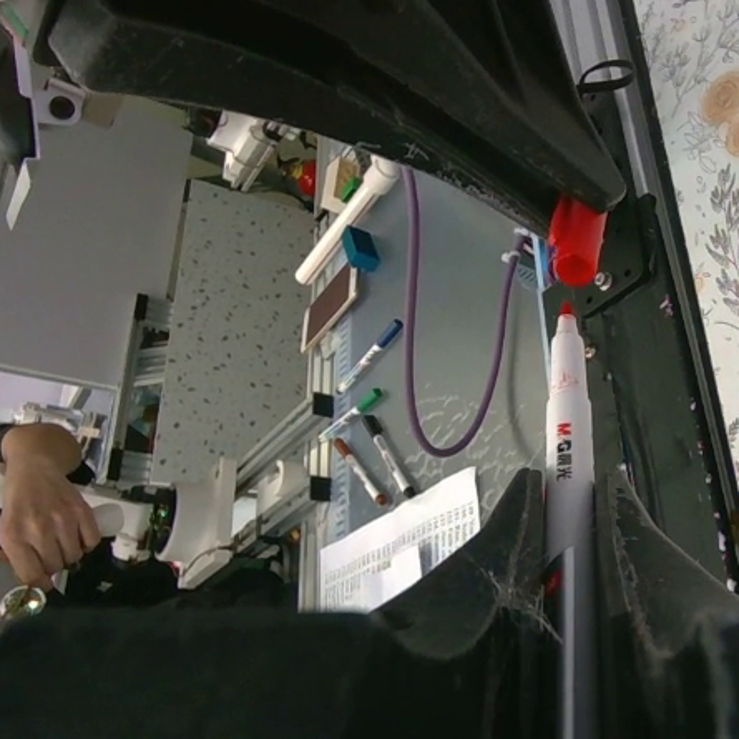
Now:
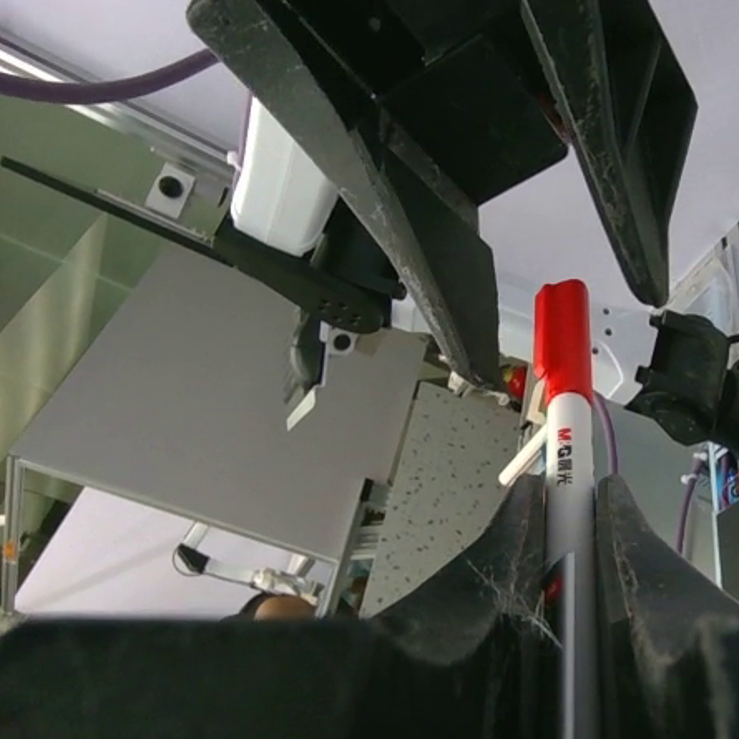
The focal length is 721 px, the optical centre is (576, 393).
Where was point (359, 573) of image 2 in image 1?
[150, 401]
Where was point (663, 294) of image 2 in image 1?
moved
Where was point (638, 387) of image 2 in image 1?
hidden
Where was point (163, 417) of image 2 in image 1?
out of view
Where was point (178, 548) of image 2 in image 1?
out of view
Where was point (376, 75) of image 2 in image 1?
out of view
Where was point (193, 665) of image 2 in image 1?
on the gripper
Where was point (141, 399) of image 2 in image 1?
out of view
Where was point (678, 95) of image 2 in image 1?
moved
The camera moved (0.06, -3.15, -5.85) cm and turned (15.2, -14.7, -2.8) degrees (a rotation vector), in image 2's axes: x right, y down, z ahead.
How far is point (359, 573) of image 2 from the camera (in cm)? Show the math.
Same point in image 1: (150, 401)
Lens distortion: small
With the camera's turn undone = (150, 401) rotated by (-15.2, 14.7, 2.8) degrees = (358, 571)
Shift in y = 571 - 573 = -2 px, too small to triangulate
Estimated depth: about 242.1 cm
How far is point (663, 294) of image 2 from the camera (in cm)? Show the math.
Same point in image 1: it moved, so can't triangulate
Estimated depth: about 18.1 cm
